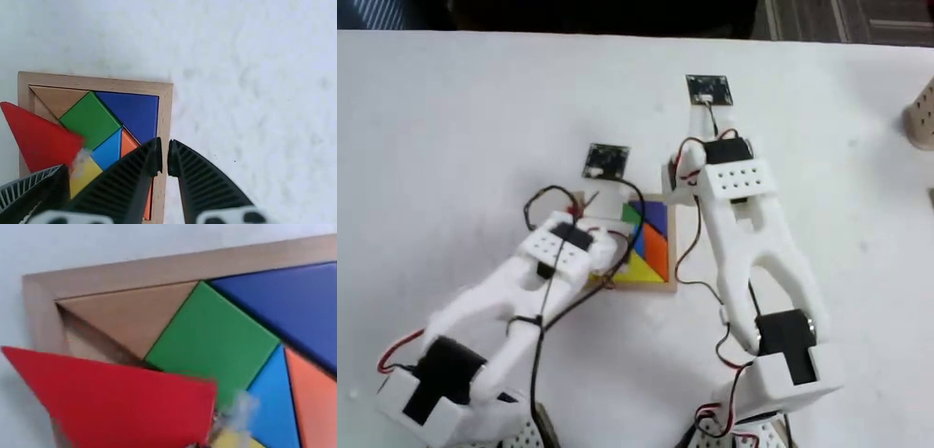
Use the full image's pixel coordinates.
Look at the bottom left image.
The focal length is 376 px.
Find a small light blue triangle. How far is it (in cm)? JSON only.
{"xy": [276, 408], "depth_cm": 12.8}
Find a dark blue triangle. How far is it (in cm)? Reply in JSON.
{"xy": [296, 300], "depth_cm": 12.3}
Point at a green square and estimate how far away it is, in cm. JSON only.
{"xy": [210, 341], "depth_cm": 12.2}
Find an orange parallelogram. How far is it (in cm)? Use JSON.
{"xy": [334, 432], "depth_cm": 13.1}
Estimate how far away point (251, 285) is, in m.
0.121
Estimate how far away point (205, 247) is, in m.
0.125
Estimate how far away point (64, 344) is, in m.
0.120
